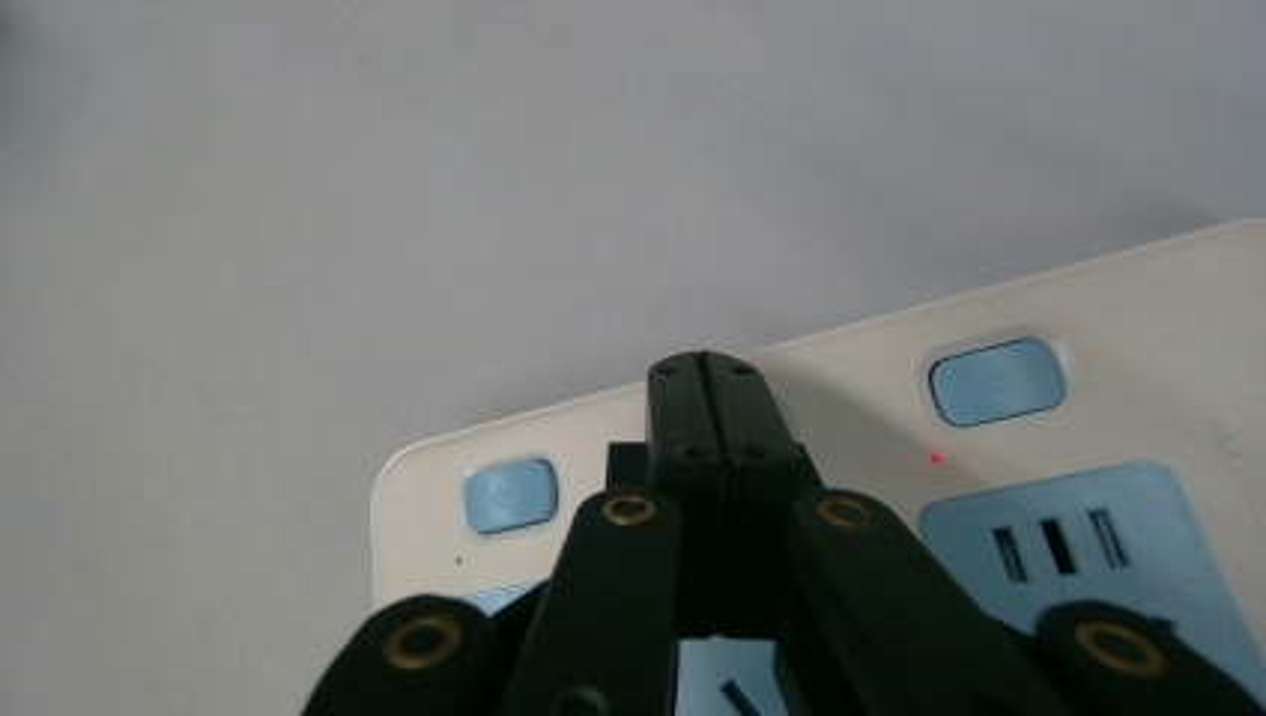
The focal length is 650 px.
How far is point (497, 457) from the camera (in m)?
0.121
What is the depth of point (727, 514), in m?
0.075
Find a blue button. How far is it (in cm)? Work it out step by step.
Position in the image: (995, 383)
Opposite edges: (989, 350), (1005, 420)
Apparent size = √((1005 - 989)² + (420 - 350)²) = 72 px
Real size ≈ 1.1 cm
Depth = focal length · real size / apparent size = 650 · 1.1 / 72 = 9.9 cm
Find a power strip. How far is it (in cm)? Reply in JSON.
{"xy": [1073, 371], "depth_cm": 9.3}
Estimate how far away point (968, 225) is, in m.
0.131
